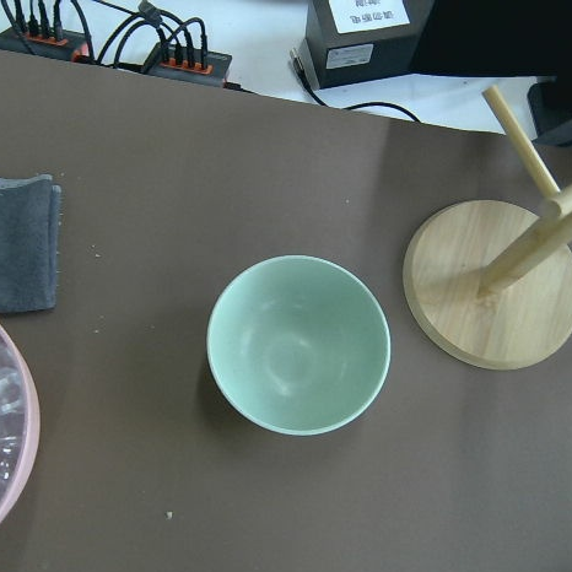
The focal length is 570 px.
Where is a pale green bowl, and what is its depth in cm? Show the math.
Location: (298, 345)
Opposite edges: (206, 346), (390, 346)
Size in pixels = 390 - 206 = 184 px
True size: about 13.5 cm
Depth = focal length * true size / size in pixels = 570 * 13.5 / 184 = 41.8 cm
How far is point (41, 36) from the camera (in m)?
0.655
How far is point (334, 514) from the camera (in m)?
0.434
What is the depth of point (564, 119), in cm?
64.3
